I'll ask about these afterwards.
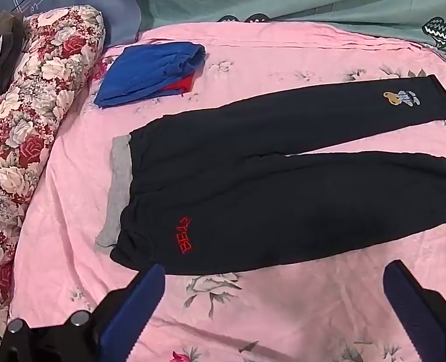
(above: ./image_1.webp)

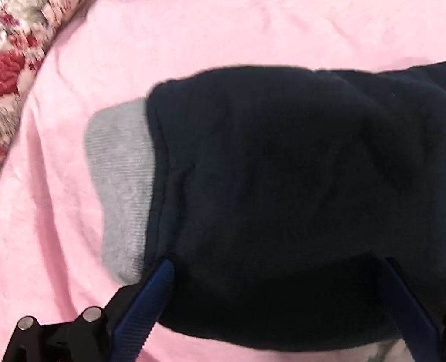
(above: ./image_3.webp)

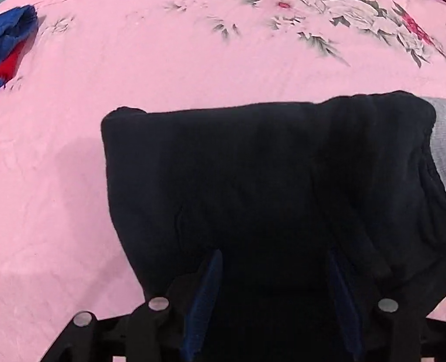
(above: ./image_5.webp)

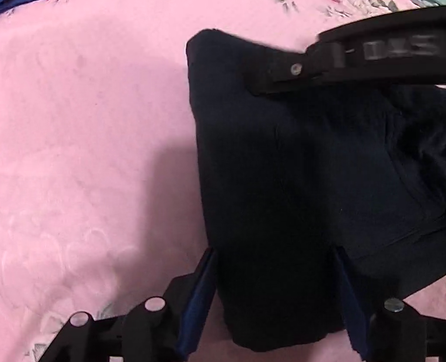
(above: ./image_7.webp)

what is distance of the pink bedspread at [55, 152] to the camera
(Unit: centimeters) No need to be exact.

15 cm

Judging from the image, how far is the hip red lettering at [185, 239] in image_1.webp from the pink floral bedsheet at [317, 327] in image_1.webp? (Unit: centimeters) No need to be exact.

19 cm

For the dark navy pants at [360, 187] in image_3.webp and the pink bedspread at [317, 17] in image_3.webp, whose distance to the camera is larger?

the pink bedspread

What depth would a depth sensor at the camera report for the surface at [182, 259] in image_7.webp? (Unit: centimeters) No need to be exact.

13 cm

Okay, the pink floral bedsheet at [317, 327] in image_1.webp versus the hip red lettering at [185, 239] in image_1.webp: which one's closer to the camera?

the pink floral bedsheet

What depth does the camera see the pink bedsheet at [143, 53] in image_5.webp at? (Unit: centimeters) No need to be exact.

25 cm

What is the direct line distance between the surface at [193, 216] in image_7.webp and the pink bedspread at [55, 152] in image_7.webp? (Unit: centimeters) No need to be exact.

10 cm

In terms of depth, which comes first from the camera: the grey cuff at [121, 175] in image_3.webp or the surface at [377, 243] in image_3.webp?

the surface at [377, 243] in image_3.webp

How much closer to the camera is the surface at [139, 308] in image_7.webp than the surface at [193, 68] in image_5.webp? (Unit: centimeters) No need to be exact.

16 cm

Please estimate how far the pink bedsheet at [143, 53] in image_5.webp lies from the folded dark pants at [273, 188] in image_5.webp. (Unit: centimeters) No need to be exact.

21 cm

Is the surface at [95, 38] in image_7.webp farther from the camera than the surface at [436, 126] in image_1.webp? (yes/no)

no

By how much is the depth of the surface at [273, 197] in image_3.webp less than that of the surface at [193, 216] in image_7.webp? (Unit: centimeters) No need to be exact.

4 cm

